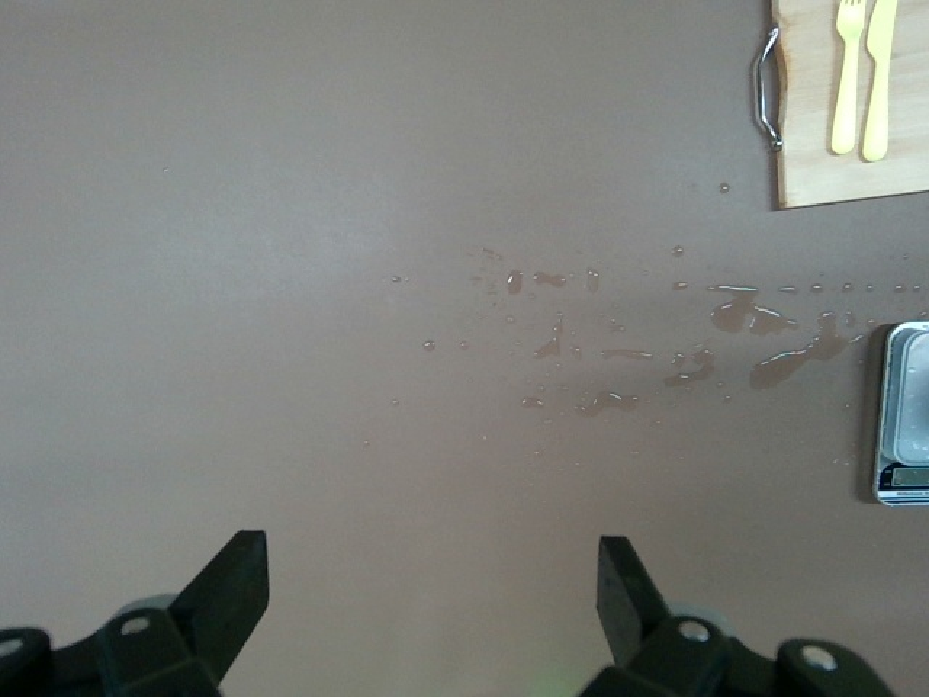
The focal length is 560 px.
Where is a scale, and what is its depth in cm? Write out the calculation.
Pixel: (902, 443)
Edges: (901, 324), (901, 504)
Size in pixels = 504 - 324 = 180 px
True size ≈ 19.9 cm
Depth = focal length × true size / size in pixels = 560 × 19.9 / 180 = 61.9 cm
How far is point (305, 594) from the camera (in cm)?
66.7
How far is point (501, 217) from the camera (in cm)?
58.8
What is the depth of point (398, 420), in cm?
62.9
